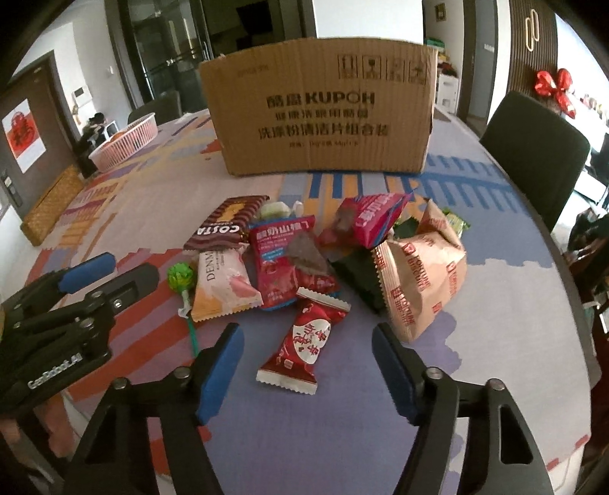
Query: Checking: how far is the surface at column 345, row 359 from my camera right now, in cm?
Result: roughly 13.2 cm
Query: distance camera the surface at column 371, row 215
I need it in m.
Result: roughly 0.140 m
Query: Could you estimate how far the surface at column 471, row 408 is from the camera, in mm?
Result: roughly 55 mm
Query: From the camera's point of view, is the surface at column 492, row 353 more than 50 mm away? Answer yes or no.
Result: yes
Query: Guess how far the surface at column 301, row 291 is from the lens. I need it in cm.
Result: roughly 14.9 cm
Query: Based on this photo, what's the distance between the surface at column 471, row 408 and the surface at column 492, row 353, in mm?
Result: roughly 93 mm
